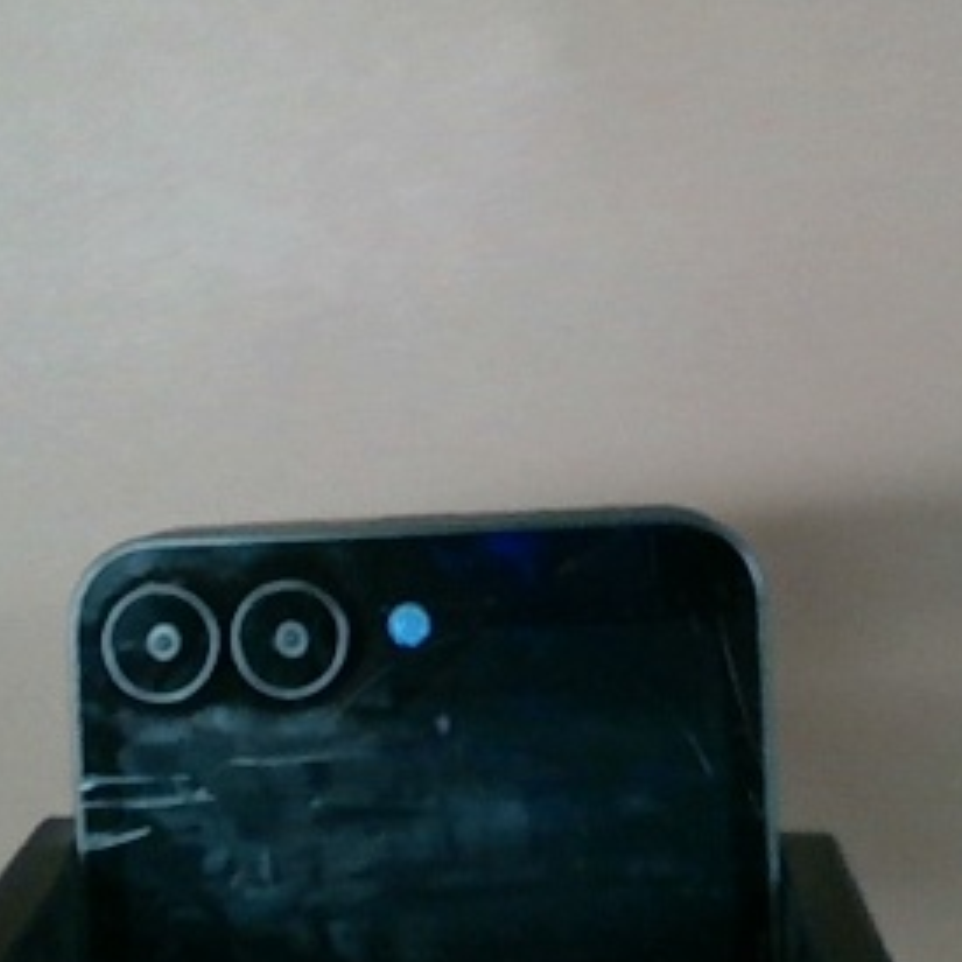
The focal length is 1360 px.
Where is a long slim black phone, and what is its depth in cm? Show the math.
Position in the image: (428, 813)
Edge pixels: (87, 882), (775, 864)
Size in pixels = √((775 − 87)² + (882 − 864)²) = 688 px
Real size ≈ 7.3 cm
Depth = focal length × real size / size in pixels = 1360 × 7.3 / 688 = 14.4 cm
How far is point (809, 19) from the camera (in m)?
0.318
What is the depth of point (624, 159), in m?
0.320
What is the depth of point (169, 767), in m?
0.145
